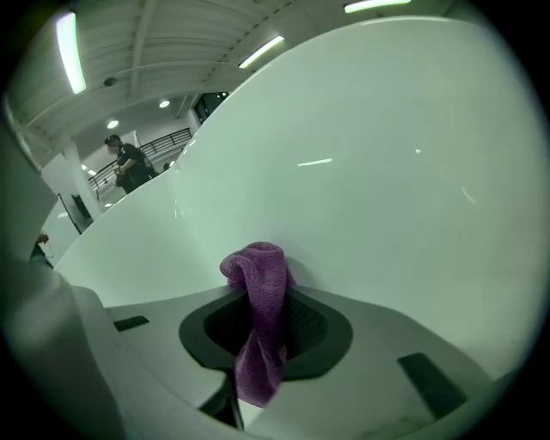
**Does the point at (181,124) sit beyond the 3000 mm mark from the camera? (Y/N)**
Y

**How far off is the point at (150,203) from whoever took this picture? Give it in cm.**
21.5 cm

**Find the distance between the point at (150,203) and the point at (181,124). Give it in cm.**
930.1 cm

